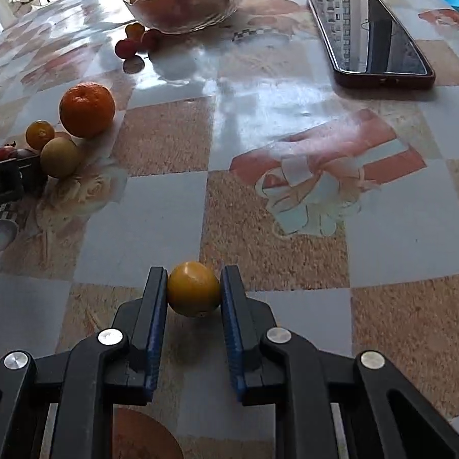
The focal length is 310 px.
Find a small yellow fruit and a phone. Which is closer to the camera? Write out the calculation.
Small yellow fruit: pixel (193, 289), depth ≈ 10.6 cm
Phone: pixel (369, 35), depth ≈ 18.3 cm
Comparison: 10.6 < 18.3
Closer: small yellow fruit
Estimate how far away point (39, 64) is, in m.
0.331
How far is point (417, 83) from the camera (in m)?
0.152
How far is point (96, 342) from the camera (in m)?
0.072
